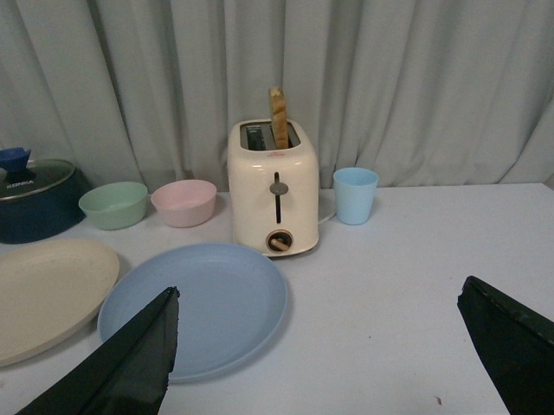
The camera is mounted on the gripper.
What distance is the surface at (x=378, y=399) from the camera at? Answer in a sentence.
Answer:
The depth is 34.1 cm.
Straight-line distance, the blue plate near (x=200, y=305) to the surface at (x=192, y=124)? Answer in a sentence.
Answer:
That's roughly 33.6 cm.
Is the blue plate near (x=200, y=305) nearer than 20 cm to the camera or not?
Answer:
No
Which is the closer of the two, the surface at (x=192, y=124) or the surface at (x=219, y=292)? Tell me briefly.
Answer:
The surface at (x=219, y=292), it seems.
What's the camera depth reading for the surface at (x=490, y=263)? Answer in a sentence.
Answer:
The surface at (x=490, y=263) sits about 52.0 cm away.
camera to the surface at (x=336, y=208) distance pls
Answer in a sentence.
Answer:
The surface at (x=336, y=208) sits about 62.5 cm away.
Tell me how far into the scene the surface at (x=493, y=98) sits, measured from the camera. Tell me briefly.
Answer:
Somewhere near 62.3 cm.
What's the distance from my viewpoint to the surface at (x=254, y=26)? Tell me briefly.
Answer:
Close to 54.3 cm.
